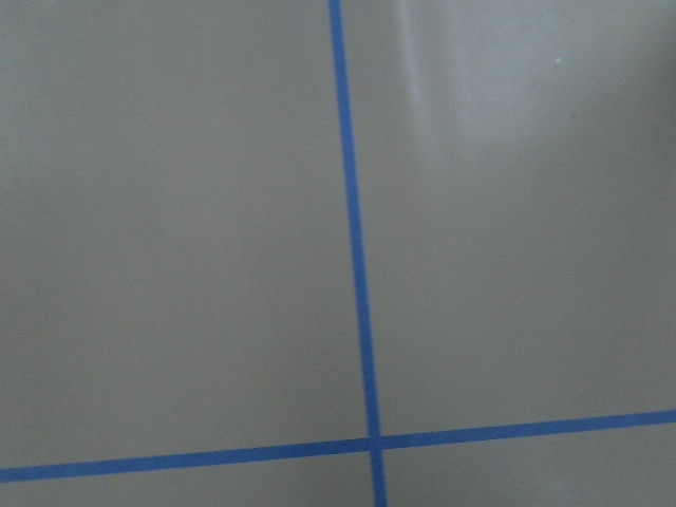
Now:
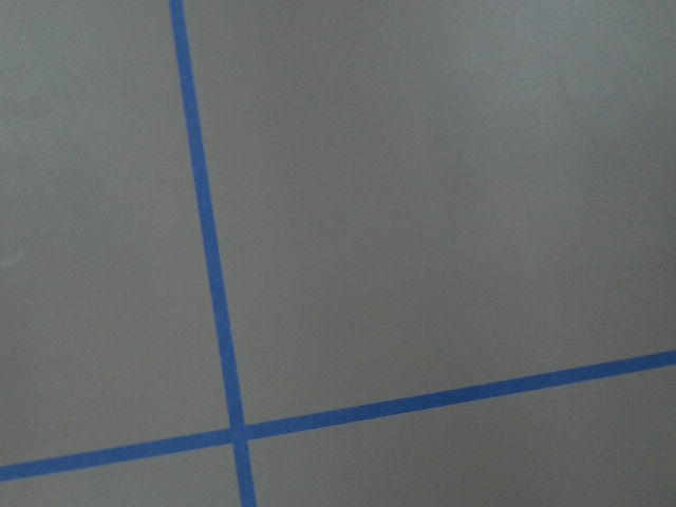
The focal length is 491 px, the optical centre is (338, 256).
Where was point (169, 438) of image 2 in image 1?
out of view
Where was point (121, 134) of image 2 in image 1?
out of view
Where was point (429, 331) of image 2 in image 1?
[29, 404]
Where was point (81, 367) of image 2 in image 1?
out of view
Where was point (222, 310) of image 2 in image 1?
out of view
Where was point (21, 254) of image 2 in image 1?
out of view
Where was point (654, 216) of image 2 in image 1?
[266, 316]
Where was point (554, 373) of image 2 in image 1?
[141, 455]
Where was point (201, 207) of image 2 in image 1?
out of view
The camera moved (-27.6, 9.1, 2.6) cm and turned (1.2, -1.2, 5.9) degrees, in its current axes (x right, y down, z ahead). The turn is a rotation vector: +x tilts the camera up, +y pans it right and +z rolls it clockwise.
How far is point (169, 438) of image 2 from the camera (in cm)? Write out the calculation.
In image 1: out of view, so can't triangulate
Depth ≈ 33.0 cm
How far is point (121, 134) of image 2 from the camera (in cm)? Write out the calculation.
In image 1: out of view, so can't triangulate
Depth ≈ 35.4 cm
